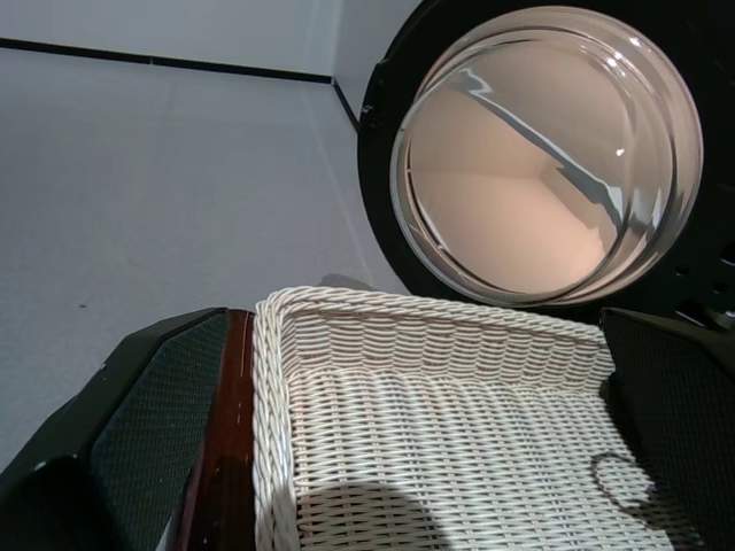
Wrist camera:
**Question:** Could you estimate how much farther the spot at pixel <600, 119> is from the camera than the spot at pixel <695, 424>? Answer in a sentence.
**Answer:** The difference in camera distance, the spot at pixel <600, 119> minus the spot at pixel <695, 424>, is 29.8 centimetres.

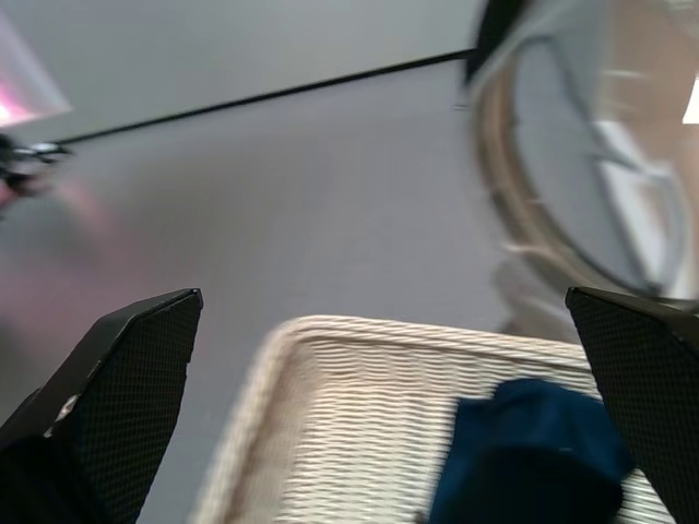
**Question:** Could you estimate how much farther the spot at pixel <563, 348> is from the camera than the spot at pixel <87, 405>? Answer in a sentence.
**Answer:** The difference in camera distance, the spot at pixel <563, 348> minus the spot at pixel <87, 405>, is 21.3 centimetres.

